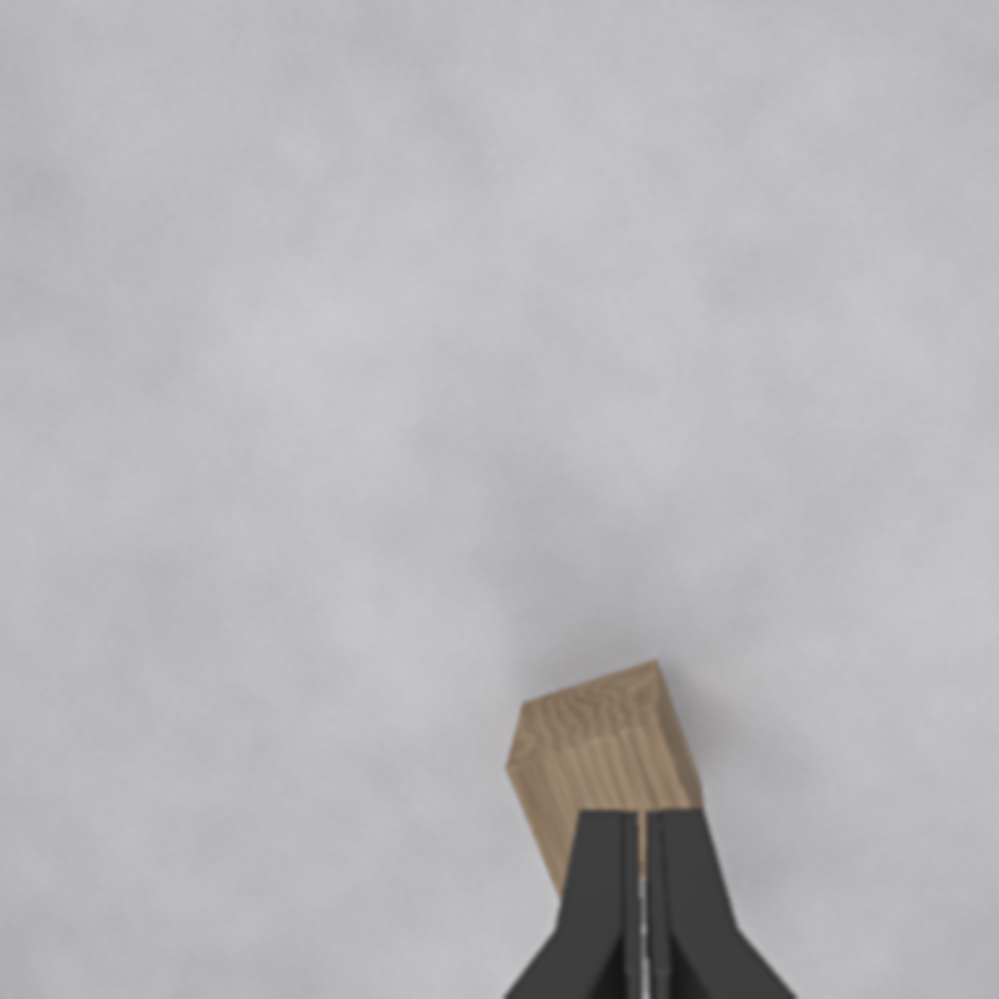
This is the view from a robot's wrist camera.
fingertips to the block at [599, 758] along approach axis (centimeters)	2.5
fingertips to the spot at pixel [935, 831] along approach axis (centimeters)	5.4
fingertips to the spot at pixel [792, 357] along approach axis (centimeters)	5.3
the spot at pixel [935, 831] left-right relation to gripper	right
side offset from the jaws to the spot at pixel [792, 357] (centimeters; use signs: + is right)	+3.1
